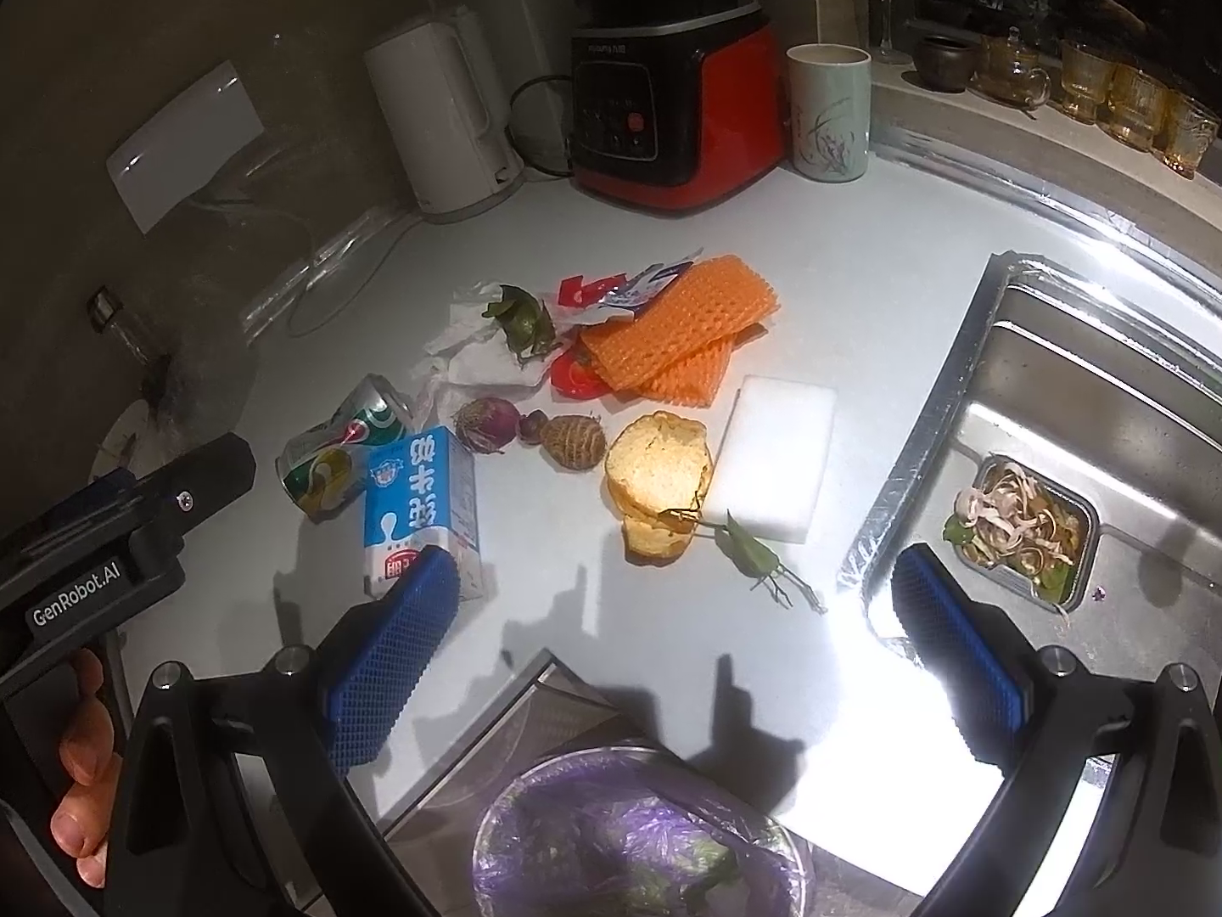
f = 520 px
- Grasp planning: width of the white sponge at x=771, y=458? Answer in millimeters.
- It measures about 62 mm.
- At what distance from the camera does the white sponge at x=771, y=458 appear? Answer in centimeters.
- 29.5 cm from the camera.
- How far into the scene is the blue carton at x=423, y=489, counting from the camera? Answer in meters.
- 0.287 m, roughly.
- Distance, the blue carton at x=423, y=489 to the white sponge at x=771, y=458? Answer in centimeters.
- Estimated: 20.9 cm.
